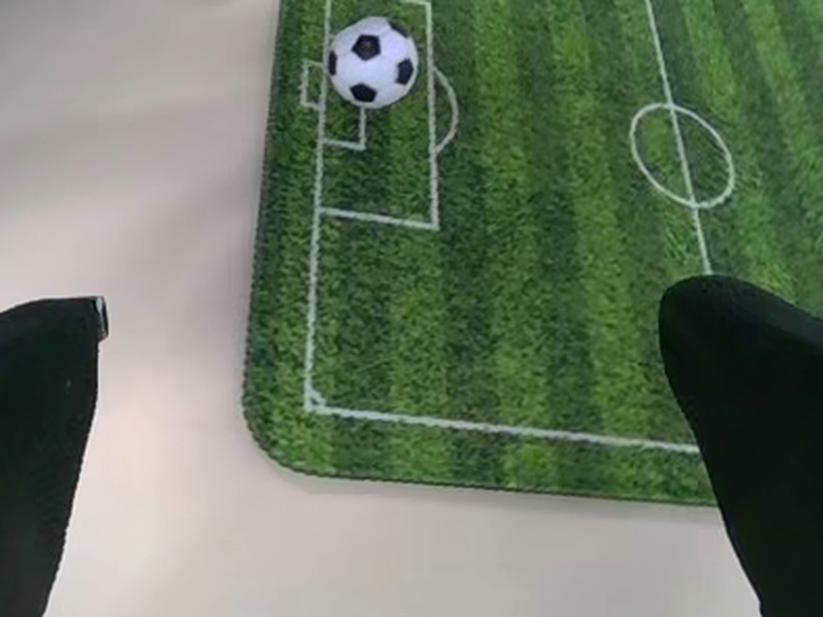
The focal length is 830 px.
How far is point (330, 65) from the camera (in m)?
0.203
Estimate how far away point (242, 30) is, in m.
0.218
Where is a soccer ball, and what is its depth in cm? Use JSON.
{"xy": [371, 55], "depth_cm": 19.4}
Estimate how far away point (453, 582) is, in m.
0.160
